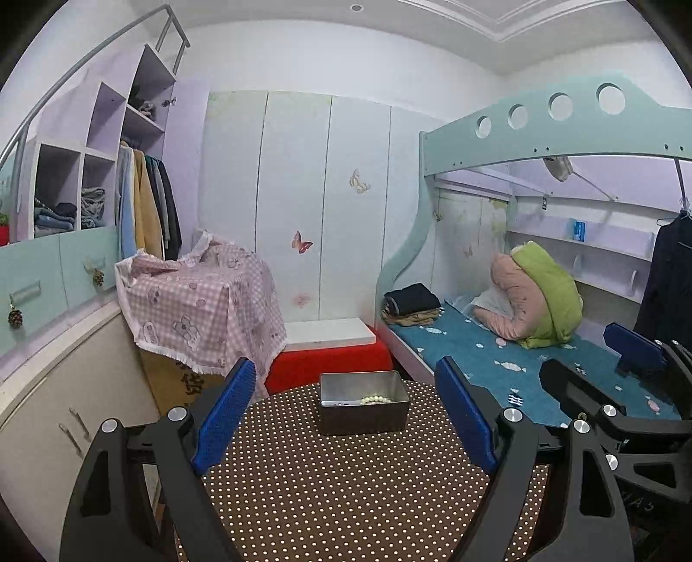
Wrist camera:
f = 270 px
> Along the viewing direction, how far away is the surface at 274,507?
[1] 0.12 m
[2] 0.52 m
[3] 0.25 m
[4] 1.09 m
[3] 0.25 m
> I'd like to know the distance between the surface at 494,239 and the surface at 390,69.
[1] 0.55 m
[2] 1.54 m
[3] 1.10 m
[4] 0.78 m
[2] 1.54 m
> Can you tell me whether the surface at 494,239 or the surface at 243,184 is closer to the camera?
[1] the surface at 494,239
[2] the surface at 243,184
[2] the surface at 243,184
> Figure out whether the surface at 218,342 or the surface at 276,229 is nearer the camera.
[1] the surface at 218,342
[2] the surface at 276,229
[1] the surface at 218,342
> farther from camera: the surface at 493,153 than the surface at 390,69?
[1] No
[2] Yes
[1] No
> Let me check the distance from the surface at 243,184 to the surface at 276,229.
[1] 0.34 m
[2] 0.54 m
[1] 0.34 m
